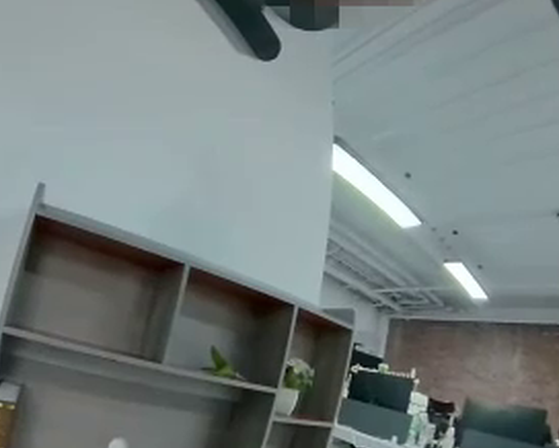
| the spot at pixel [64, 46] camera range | 68 centimeters |
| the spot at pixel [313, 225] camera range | 111 centimeters |
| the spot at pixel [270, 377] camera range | 72 centimeters |
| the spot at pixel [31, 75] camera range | 60 centimeters |
